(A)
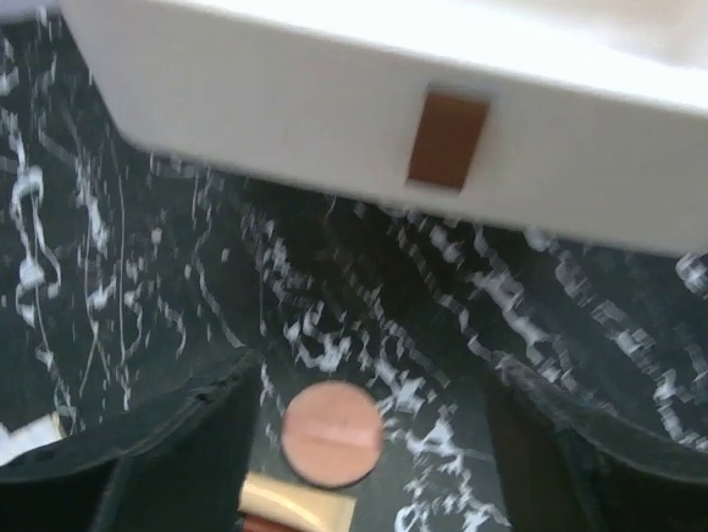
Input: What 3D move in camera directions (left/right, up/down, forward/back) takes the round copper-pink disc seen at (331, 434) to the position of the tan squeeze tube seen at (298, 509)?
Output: 16 mm to the left, 35 mm down, 23 mm back
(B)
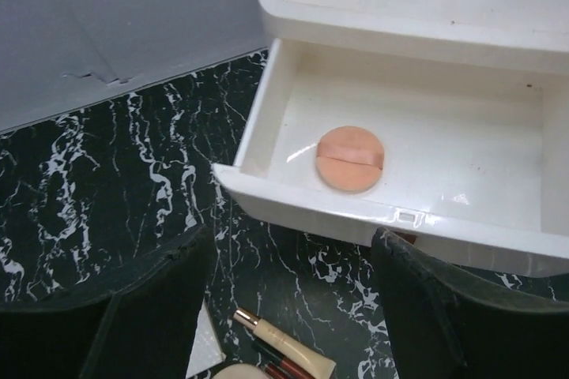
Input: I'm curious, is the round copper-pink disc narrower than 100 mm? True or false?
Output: true
